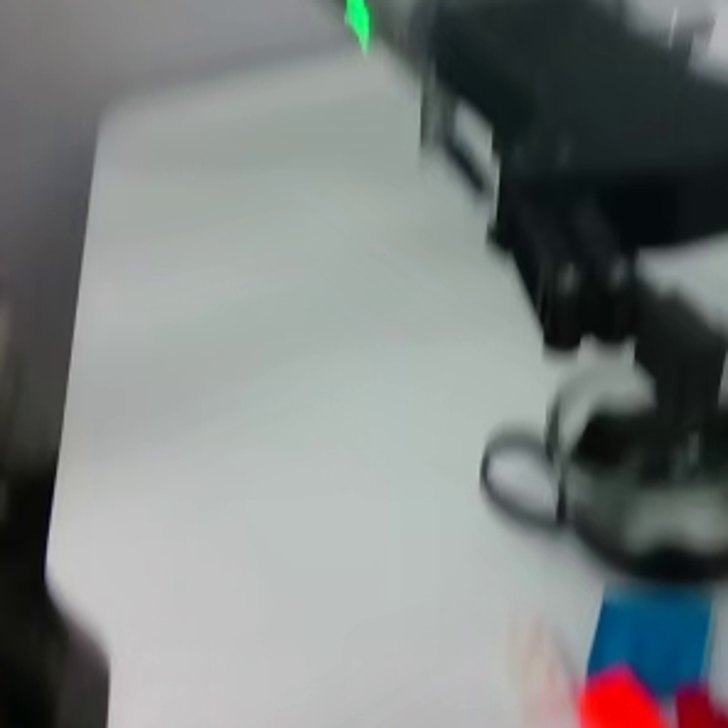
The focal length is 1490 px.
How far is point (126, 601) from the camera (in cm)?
47.6
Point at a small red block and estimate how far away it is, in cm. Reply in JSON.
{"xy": [623, 726], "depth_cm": 38.7}
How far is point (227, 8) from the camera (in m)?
0.81
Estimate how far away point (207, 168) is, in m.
0.72
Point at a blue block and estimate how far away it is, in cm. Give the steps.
Pixel: (655, 633)
Edge pixels: (596, 637), (708, 649)
Size in pixels = √((708 - 596)² + (649 - 637)²) = 113 px
Actual size ≈ 3.1 cm
Depth = focal length × actual size / size in pixels = 1490 × 3.1 / 113 = 40.9 cm
